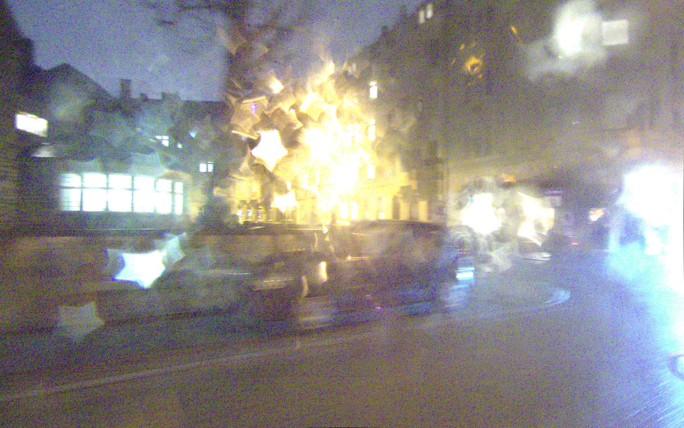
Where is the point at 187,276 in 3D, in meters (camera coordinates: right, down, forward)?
(-3.18, 1.16, 7.13)

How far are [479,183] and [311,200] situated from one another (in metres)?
26.2

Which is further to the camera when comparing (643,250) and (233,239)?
(643,250)

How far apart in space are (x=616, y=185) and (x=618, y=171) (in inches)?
24.1

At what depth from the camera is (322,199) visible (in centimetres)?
4176

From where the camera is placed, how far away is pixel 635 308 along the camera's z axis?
6.35m

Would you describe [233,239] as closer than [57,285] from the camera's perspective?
No

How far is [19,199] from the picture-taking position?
2221 centimetres

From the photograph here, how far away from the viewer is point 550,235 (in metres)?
15.6

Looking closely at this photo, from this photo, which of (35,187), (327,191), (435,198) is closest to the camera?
(435,198)

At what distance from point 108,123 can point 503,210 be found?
3238 cm

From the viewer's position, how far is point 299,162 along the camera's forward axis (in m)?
46.8

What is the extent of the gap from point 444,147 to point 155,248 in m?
21.5

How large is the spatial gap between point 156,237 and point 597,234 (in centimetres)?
1751

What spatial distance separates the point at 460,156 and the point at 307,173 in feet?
80.8

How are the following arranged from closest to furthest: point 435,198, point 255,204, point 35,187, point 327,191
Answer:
point 435,198 < point 35,187 < point 327,191 < point 255,204

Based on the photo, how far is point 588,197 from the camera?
16.0 metres

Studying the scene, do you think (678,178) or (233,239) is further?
(678,178)

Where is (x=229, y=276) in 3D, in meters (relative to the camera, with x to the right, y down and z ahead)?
(-2.47, 1.24, 7.52)

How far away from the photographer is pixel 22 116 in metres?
23.2

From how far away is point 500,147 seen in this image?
20.6m

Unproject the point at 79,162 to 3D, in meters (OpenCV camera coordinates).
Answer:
(-16.96, -3.36, 22.49)

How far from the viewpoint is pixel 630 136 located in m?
15.5
